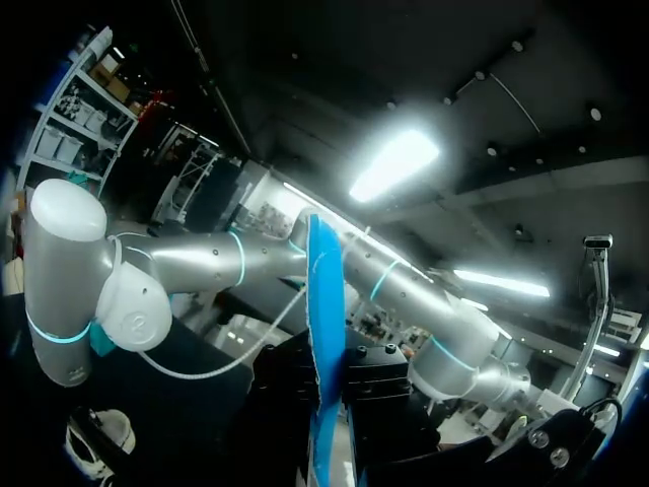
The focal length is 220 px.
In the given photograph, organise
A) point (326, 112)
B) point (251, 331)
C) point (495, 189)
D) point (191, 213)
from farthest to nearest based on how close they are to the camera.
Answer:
point (326, 112)
point (495, 189)
point (191, 213)
point (251, 331)

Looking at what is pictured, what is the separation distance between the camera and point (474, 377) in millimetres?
285

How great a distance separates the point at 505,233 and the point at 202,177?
542.6 centimetres

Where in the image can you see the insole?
(322, 303)

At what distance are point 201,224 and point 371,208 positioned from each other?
4224 millimetres

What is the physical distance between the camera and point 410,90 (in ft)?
5.629

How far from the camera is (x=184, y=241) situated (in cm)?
25.5

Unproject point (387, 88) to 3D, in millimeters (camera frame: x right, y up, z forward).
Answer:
(646, 1821, 1856)

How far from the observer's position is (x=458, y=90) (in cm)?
134.7

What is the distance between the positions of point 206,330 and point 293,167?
209.58 inches

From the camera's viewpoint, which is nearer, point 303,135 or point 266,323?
point 266,323

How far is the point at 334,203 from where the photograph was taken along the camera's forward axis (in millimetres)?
5774

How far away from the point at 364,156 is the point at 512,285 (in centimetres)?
346.7

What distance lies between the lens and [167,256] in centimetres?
22.9

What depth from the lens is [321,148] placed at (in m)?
4.016

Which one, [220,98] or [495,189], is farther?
[220,98]

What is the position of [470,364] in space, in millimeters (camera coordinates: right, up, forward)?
(248, -204, 281)

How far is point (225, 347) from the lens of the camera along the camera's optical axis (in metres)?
1.056
